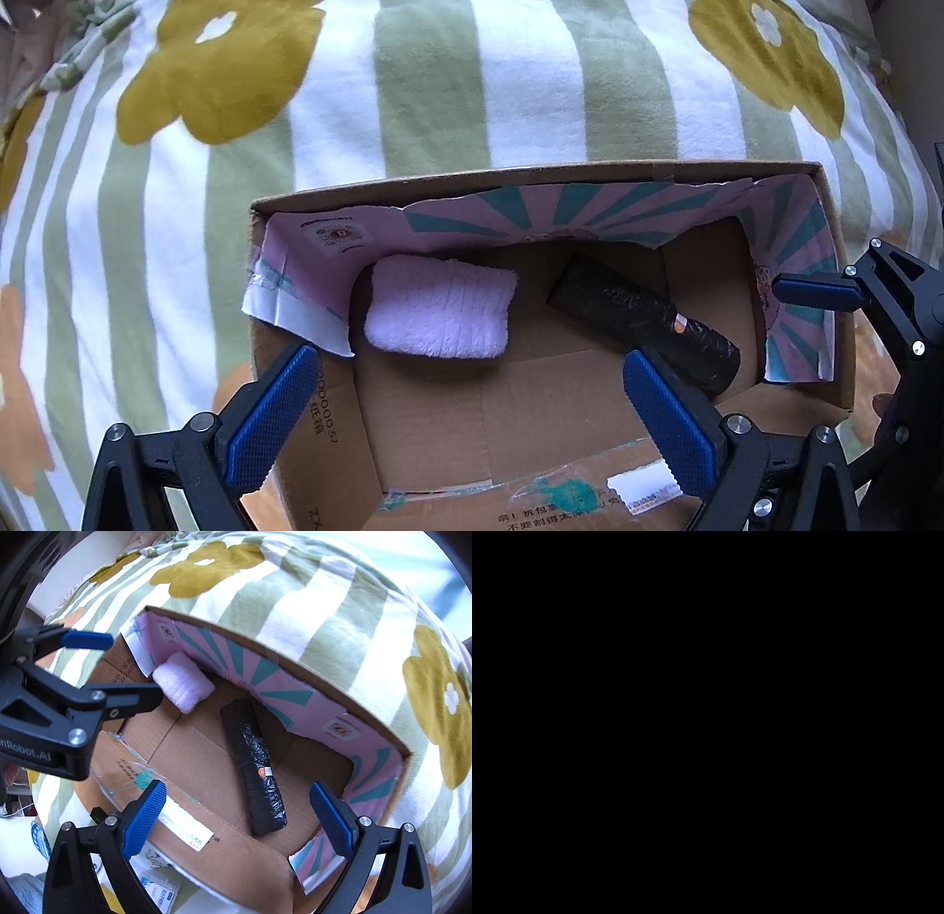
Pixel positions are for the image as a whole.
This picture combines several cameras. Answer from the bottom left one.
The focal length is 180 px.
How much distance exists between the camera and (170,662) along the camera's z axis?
8.13 inches

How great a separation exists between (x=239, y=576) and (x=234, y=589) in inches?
1.70

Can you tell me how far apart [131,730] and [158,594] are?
0.857ft

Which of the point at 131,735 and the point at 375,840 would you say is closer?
the point at 375,840

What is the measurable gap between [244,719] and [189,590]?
248 millimetres

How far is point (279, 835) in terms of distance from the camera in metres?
0.183

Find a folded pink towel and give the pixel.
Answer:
(184, 684)

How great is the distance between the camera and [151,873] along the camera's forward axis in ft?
0.604

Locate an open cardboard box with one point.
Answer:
[224, 852]

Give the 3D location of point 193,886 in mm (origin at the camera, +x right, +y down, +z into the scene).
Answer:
(-59, 211, 178)

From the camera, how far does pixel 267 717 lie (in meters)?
0.210

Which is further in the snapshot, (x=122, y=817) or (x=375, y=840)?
(x=122, y=817)

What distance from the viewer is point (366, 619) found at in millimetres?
178

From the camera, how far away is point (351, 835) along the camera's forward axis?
0.199 feet

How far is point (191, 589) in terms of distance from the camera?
0.233 metres

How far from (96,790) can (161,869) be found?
0.160 m

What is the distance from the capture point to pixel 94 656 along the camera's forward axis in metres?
0.265

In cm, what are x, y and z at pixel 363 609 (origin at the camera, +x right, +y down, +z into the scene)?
(20.3, -19.8, 18.4)
